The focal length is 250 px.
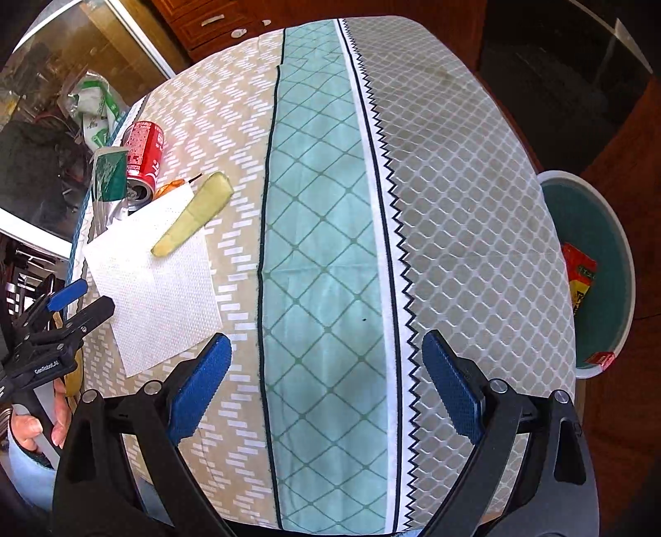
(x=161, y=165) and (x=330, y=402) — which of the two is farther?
(x=161, y=165)

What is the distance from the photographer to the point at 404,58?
20.0 centimetres

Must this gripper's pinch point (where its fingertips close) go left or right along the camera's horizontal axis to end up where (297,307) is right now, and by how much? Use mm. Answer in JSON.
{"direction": "left", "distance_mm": 19}

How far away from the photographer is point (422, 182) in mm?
160

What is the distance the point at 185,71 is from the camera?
0.984 feet

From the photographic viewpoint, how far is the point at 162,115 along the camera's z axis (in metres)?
0.259

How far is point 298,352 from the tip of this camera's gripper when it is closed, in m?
0.030

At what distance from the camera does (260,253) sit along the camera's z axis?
0.562 ft

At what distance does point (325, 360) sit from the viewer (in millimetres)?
142

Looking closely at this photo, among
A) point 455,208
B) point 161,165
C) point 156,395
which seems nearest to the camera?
point 156,395

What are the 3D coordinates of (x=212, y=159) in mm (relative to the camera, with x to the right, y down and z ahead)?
(-109, -102, 209)

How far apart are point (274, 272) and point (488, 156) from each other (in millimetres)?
182

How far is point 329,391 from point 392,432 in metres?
0.047

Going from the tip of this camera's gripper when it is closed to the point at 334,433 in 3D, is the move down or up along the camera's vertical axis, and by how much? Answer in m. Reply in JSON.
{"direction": "down", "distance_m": 0.064}

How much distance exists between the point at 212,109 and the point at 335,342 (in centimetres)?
28.4

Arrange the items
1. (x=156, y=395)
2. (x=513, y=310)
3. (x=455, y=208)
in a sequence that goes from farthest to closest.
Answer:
1. (x=455, y=208)
2. (x=513, y=310)
3. (x=156, y=395)

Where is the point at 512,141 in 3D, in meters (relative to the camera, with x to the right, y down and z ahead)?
(0.155, -0.105, 0.152)

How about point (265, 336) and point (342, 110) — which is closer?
point (265, 336)

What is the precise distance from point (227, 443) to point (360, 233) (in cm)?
17.5

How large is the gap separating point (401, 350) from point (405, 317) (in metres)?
0.019

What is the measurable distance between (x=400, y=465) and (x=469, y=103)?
0.943 ft

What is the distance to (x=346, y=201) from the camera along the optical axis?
16.7 cm

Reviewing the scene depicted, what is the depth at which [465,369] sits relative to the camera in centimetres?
7.8

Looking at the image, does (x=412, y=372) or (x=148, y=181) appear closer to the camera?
(x=412, y=372)

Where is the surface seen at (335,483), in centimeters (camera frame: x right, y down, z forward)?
(0.6, 14.0, 12.0)

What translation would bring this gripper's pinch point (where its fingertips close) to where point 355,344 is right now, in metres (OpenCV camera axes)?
(0.015, 0.009, 0.013)

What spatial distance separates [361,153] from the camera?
17.6 cm
